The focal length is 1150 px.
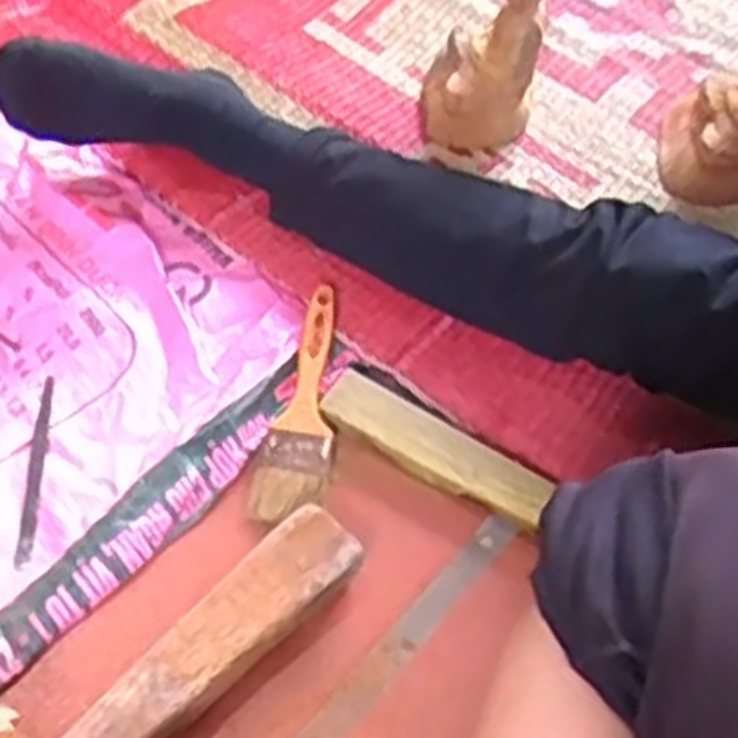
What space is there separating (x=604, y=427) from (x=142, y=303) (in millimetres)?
333

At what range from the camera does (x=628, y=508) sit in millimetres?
524

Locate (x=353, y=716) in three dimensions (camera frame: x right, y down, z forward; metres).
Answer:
(-0.009, 0.201, 0.667)

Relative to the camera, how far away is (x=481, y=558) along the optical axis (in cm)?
72.7

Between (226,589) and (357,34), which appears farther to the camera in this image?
(357,34)

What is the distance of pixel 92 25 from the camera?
982mm

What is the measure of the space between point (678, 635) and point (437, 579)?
0.249 metres

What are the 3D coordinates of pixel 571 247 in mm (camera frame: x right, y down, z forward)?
(134, -80, 756)

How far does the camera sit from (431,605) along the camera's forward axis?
27.94 inches

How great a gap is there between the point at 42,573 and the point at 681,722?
1.286 ft

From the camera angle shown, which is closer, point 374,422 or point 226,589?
point 226,589

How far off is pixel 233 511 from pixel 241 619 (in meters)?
0.092

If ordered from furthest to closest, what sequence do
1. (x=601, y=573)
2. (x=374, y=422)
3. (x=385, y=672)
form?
(x=374, y=422) > (x=385, y=672) > (x=601, y=573)

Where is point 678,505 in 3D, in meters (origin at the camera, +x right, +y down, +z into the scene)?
(0.139, 0.061, 0.518)

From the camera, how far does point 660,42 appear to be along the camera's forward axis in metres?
1.048

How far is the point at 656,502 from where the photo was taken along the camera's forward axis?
1.710 ft

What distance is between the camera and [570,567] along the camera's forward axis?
20.40 inches

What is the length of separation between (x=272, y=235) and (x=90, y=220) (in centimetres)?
13.3

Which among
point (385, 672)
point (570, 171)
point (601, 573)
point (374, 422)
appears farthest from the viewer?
point (570, 171)

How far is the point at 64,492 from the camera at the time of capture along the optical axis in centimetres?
72.4

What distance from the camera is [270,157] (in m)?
0.826

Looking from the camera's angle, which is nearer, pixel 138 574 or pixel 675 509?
pixel 675 509

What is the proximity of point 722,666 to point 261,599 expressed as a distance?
0.918ft
